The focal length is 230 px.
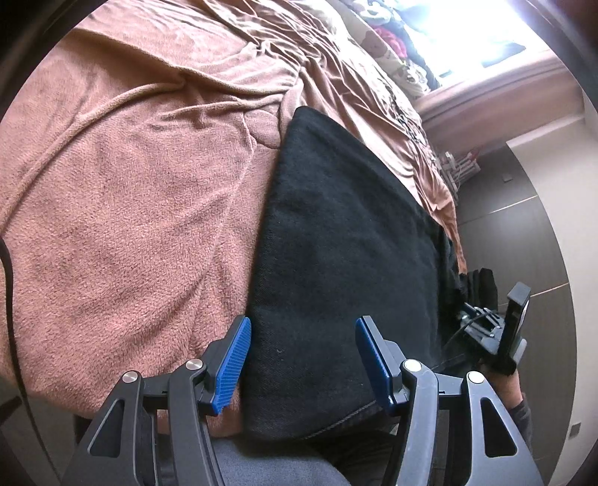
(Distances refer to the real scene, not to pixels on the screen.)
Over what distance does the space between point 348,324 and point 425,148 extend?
2.841 ft

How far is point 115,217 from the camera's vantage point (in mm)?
89

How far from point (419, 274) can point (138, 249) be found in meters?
0.29

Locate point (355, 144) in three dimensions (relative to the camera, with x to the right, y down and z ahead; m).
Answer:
(0.064, -0.133, 0.234)

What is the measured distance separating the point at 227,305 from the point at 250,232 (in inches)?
2.06

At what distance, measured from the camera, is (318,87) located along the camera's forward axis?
12.37 inches

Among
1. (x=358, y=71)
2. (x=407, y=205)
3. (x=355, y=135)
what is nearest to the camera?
(x=407, y=205)

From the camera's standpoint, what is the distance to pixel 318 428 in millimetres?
105

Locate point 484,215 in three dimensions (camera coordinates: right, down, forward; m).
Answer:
(1.374, -0.328, 1.278)

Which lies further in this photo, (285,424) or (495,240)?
(495,240)

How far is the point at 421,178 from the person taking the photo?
546 mm

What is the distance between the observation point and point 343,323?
159 mm

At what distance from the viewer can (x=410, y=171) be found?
0.51 m

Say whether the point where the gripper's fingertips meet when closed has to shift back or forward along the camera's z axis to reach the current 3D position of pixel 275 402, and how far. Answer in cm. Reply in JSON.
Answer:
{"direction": "back", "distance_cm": 2.7}

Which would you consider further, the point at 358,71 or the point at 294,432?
the point at 358,71

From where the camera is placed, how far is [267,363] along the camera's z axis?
11.1 centimetres

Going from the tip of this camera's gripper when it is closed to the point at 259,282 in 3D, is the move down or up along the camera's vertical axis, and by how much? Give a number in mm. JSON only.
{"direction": "up", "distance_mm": 22}

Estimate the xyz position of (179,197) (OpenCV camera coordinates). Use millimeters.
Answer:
(-72, -37, 120)

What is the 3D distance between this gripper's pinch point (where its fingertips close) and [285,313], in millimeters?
9

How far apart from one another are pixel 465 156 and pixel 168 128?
2.03 m

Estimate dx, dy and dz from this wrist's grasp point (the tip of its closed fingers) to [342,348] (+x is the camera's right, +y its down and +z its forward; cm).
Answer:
(3.0, 2.7, 1.9)

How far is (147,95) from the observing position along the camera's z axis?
0.358 feet

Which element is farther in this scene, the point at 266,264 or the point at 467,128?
the point at 467,128

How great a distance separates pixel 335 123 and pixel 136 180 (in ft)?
0.69

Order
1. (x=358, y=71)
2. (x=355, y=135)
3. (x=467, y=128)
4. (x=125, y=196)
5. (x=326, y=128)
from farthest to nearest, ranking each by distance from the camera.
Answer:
1. (x=467, y=128)
2. (x=358, y=71)
3. (x=355, y=135)
4. (x=326, y=128)
5. (x=125, y=196)

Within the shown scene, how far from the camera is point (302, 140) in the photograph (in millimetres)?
189

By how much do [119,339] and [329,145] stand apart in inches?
9.01
